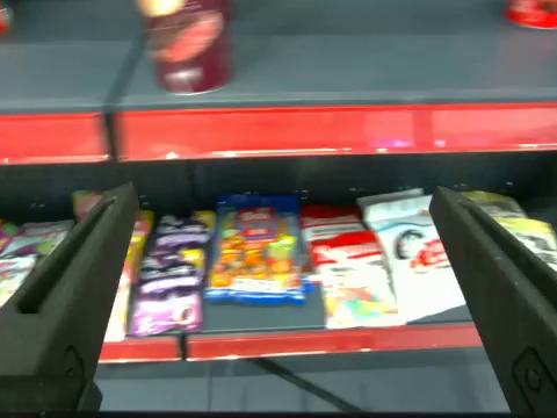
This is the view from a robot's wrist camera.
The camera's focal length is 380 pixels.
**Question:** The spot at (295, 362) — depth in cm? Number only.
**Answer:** 96.7

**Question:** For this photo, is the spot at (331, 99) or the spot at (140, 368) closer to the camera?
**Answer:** spot at (331, 99)

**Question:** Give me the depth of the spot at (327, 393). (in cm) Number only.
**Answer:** 92.5

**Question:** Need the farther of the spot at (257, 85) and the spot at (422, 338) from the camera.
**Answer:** spot at (422, 338)

